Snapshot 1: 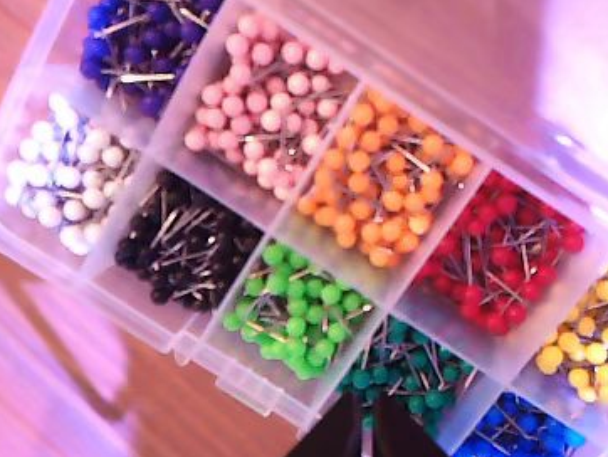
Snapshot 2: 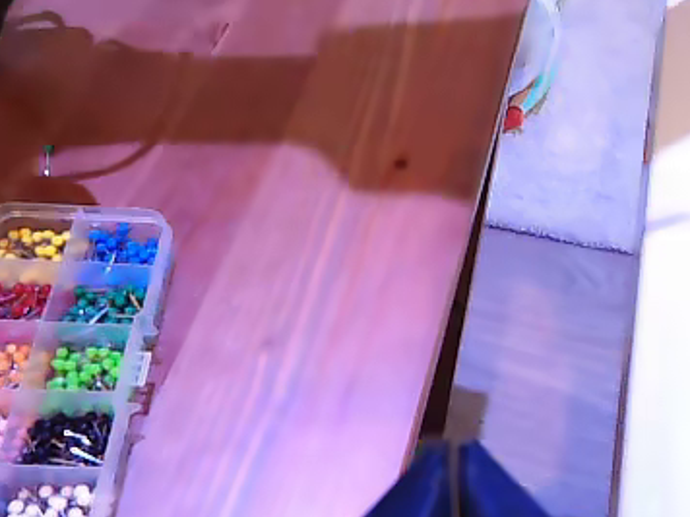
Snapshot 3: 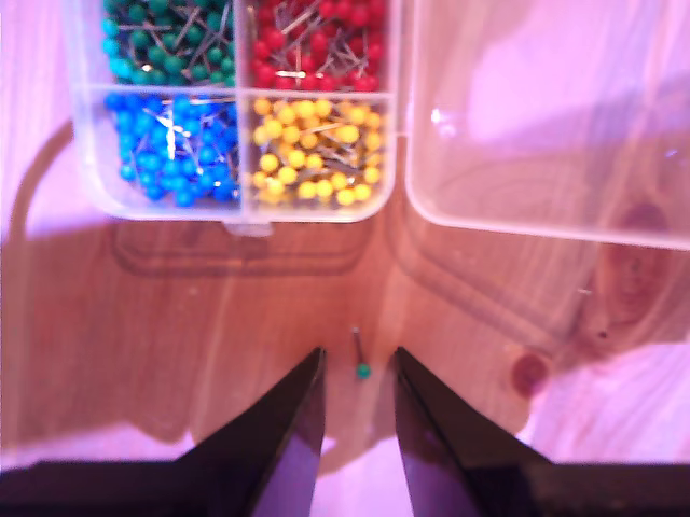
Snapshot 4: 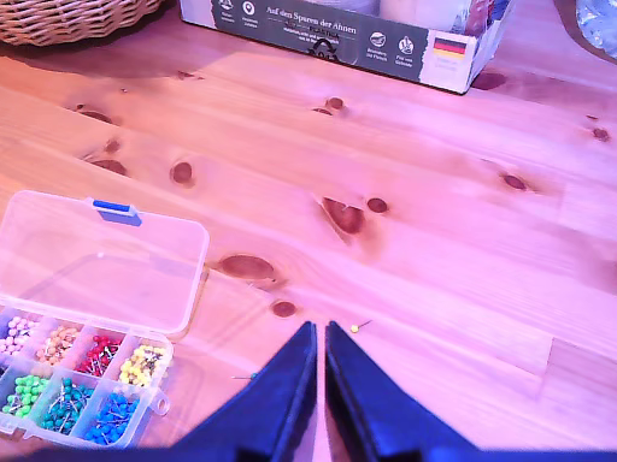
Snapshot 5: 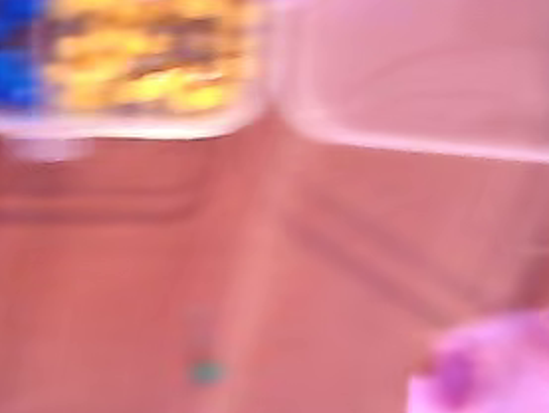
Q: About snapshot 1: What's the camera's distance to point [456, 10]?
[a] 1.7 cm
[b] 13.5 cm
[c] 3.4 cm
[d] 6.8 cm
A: [b] 13.5 cm
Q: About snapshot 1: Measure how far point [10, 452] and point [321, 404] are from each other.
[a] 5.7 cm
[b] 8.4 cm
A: [b] 8.4 cm
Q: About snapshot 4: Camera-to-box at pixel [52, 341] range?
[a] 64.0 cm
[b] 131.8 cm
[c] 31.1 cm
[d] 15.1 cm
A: [c] 31.1 cm
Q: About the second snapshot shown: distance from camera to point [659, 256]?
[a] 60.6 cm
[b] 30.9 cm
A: [b] 30.9 cm
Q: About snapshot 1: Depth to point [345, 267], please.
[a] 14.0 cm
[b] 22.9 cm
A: [a] 14.0 cm
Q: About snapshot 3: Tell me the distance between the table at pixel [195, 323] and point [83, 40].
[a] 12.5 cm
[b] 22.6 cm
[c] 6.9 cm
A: [c] 6.9 cm
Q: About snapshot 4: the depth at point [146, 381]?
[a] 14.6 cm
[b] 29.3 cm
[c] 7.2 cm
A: [b] 29.3 cm
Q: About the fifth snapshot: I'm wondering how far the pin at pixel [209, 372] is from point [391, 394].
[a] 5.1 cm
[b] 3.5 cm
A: [b] 3.5 cm
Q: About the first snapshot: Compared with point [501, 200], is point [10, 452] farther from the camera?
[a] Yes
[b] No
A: [a] Yes
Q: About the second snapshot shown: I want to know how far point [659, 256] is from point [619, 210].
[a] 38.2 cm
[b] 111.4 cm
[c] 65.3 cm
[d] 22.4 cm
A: [b] 111.4 cm
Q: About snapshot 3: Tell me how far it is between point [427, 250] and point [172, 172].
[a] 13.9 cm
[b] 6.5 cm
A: [b] 6.5 cm
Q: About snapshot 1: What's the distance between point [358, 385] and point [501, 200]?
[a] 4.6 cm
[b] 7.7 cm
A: [a] 4.6 cm
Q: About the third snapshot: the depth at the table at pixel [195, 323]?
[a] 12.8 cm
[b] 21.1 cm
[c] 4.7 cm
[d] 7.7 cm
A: [a] 12.8 cm
